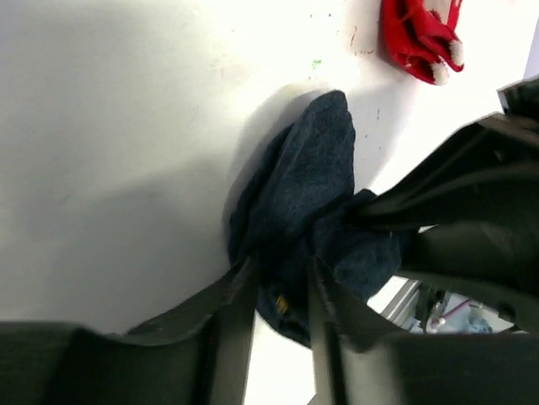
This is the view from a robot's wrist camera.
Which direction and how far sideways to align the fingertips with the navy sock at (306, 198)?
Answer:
Right 0.4 inches.
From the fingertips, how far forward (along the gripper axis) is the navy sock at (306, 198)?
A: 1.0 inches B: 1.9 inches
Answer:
A
